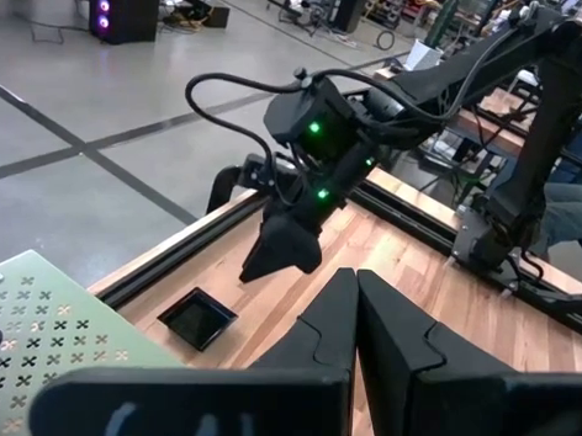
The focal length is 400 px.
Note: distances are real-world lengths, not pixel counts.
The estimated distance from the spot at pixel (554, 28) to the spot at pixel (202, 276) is 48 centimetres.
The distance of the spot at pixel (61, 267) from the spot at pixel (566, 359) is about 155 centimetres.
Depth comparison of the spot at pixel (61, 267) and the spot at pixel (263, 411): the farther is the spot at pixel (61, 267).
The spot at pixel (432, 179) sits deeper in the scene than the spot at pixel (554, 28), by 242 centimetres.
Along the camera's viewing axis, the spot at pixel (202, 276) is 51 centimetres out.
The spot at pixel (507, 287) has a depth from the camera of 66 centimetres.
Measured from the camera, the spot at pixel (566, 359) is 58 centimetres away.
